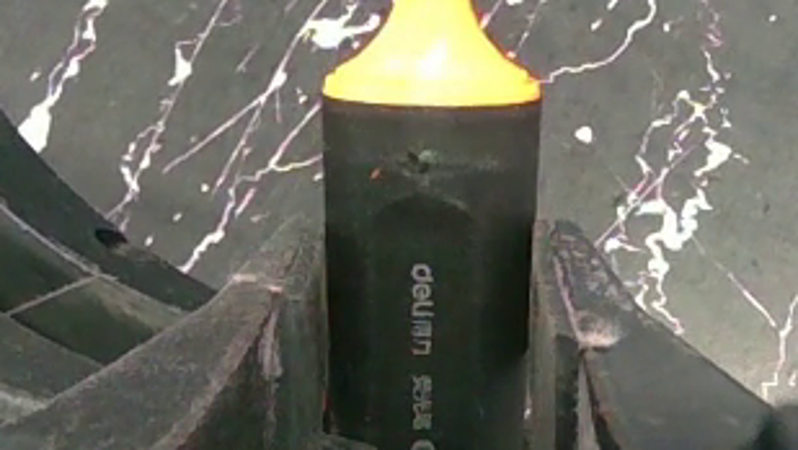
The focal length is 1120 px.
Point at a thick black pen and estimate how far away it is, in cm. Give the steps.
Pixel: (429, 102)
Opposite edges: (324, 179), (536, 190)
Size in the image = sqrt((536 - 324)^2 + (190 - 179)^2) = 212 px
True size: about 2.7 cm
Depth = focal length * true size / size in the image = 1120 * 2.7 / 212 = 14.3 cm
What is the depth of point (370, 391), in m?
0.14
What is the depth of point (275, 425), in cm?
10.0
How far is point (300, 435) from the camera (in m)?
0.12
